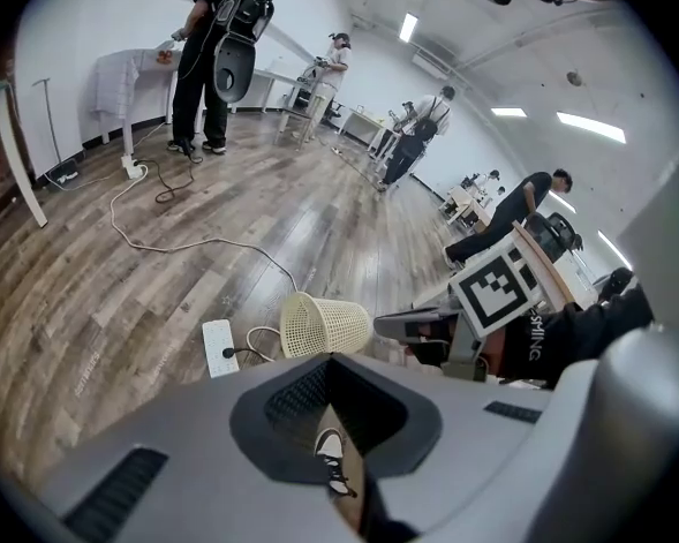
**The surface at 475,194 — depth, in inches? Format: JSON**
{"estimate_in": 165}

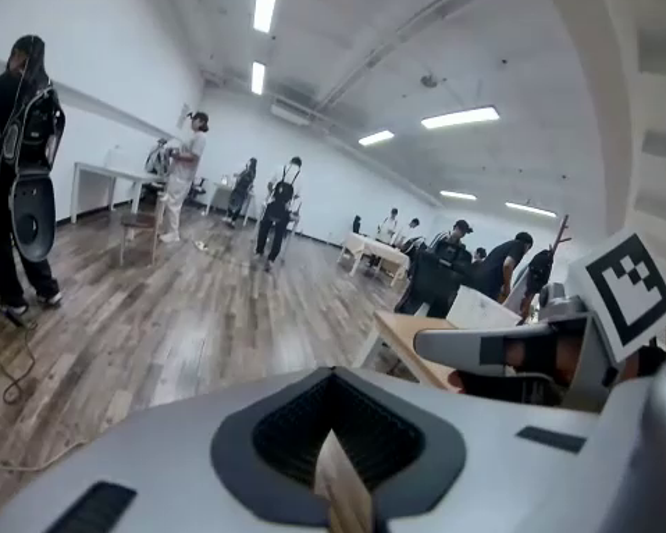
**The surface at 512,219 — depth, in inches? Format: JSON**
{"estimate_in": 179}

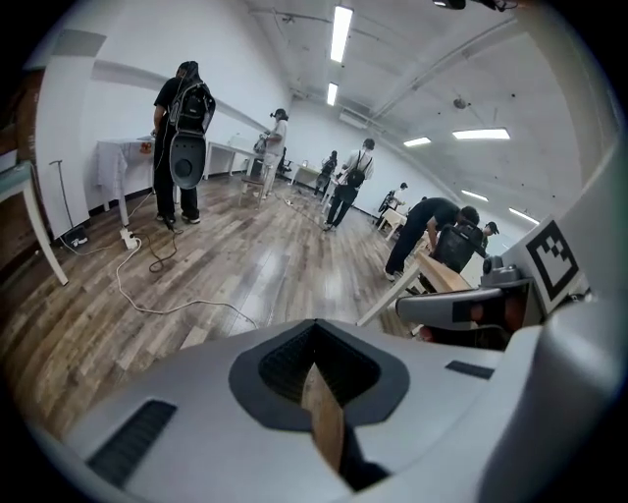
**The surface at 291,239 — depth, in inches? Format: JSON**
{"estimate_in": 71}

